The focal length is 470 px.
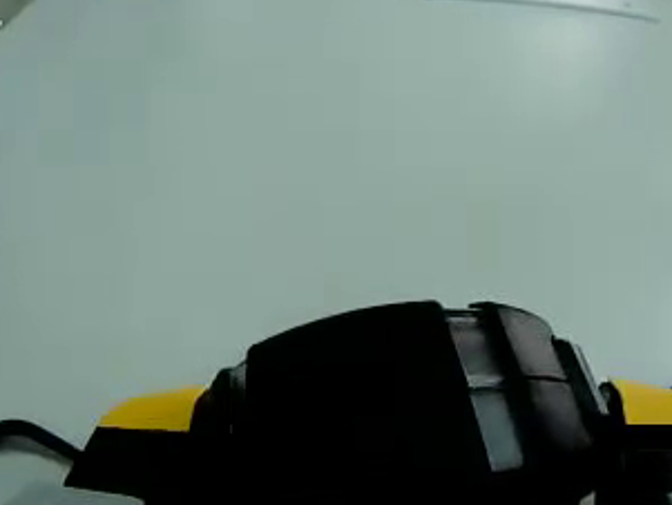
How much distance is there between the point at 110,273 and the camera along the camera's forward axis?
19.0 cm

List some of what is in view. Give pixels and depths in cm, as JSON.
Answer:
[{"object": "tape measure", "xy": [398, 441], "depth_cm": 6.6}]

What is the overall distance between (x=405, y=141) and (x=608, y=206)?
4.57 inches

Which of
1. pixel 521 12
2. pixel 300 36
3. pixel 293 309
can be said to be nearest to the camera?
pixel 293 309

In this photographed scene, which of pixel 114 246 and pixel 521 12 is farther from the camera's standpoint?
pixel 521 12

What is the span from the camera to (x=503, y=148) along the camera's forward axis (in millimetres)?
247

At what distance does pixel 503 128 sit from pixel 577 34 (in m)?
0.21

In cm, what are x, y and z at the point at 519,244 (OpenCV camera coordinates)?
(8.3, -0.2, 20.4)

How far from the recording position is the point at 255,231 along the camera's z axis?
208mm

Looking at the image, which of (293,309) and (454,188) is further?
(454,188)

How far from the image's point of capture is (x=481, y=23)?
36.3 cm

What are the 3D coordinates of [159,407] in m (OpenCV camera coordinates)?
(-0.040, 0.035, 0.096)

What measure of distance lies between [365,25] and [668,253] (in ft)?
0.93

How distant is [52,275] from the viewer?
18.7 cm

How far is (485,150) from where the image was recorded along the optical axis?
0.806 feet

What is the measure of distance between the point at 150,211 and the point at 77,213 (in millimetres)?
42

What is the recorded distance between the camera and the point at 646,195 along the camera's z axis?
8.74 inches

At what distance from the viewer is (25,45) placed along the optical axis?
0.34 metres
